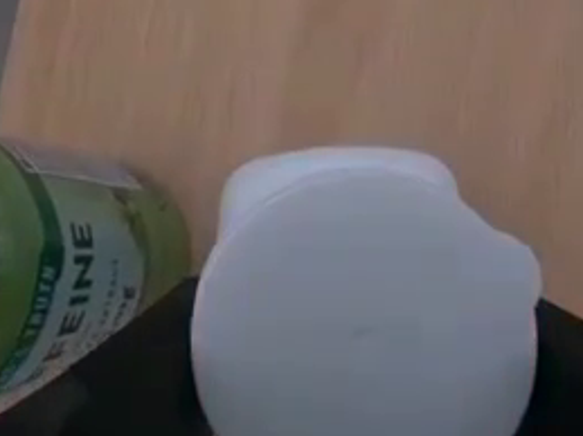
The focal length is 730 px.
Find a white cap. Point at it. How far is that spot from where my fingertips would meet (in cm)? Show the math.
Where the fingertips would meet: at (350, 316), depth ≈ 11.0 cm
White cap: at (363, 327), depth ≈ 8.5 cm
Ahead = object depth − fingertip depth = 8.5 − 11.0 = -2.5 cm
Right of the fingertips ≈ -0.1 cm
Down from the fingertips ≈ -0.3 cm
Straight-line distance = √(ahead² + right² + down²) = √((-2.5)² + (-0.1)² + (-0.3)²) = 2.5 cm
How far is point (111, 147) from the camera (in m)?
0.19
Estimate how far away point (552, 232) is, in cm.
16.0
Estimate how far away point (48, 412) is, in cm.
6.7
